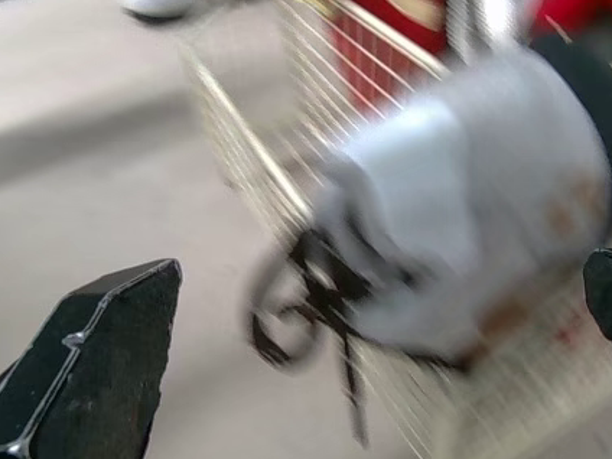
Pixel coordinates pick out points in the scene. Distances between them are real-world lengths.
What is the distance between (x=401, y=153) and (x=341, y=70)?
0.191 m

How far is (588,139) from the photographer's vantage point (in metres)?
0.123

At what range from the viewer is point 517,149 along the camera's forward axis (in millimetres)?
118

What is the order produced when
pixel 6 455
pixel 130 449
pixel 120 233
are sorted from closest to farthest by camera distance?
pixel 6 455
pixel 130 449
pixel 120 233

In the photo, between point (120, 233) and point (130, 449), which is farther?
point (120, 233)

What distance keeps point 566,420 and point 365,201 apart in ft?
0.597

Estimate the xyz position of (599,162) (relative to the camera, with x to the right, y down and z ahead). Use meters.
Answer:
(0.067, -0.015, 0.125)

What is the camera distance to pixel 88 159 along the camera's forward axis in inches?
16.37

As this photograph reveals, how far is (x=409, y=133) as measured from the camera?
0.380ft

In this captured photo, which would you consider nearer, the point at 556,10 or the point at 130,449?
the point at 130,449

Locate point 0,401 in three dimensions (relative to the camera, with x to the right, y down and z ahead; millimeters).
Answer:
(-33, 19, 63)

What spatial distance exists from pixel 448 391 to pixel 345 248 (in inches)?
2.23

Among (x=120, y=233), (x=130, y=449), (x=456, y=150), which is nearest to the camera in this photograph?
(x=130, y=449)

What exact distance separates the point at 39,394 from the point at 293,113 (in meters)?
0.377

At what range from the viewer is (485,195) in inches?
4.62

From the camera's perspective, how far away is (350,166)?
0.383 feet

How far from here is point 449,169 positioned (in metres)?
0.115

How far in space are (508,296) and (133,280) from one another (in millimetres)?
88

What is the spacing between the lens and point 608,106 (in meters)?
0.127

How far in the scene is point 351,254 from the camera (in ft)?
0.435

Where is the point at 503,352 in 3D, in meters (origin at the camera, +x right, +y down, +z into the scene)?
(0.055, 0.035, 0.155)

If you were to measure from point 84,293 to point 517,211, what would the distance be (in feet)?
0.287

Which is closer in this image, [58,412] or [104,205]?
[58,412]
